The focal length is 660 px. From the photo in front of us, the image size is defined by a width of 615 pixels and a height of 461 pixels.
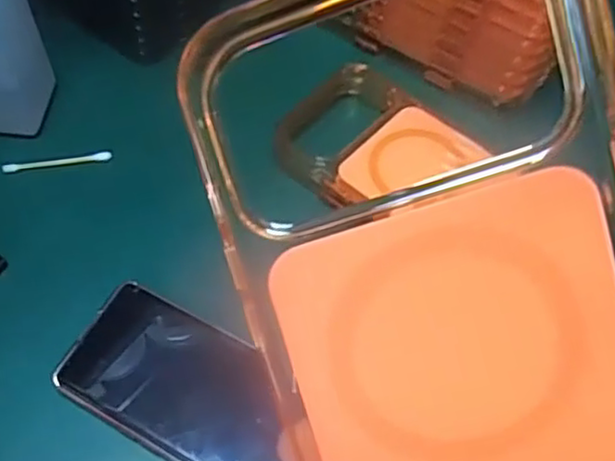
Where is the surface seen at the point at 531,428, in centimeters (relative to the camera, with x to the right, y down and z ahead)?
(5.0, 4.6, 15.6)

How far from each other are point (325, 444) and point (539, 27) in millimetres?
334

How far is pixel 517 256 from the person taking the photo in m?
0.152

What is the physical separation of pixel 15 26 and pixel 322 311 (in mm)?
326

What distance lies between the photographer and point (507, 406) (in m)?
0.156

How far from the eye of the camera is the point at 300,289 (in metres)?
0.153

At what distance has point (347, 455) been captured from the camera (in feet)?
0.515

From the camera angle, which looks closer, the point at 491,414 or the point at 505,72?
the point at 491,414

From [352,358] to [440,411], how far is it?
24 millimetres

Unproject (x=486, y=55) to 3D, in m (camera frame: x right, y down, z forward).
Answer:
(0.105, -0.102, 0.448)

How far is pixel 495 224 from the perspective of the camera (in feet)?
0.497

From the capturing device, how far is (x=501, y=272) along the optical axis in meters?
0.153

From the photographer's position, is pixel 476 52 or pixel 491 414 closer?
pixel 491 414

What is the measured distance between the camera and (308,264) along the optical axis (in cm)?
15.2

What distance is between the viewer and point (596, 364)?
0.502 feet

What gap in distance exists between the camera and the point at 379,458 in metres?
0.157

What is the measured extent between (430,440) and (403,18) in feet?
1.150

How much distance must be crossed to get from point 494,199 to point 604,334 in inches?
1.47

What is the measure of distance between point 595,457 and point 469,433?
2.7 cm

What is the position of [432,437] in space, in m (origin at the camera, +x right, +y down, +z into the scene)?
(0.029, 0.049, 0.157)

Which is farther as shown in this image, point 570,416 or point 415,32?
point 415,32
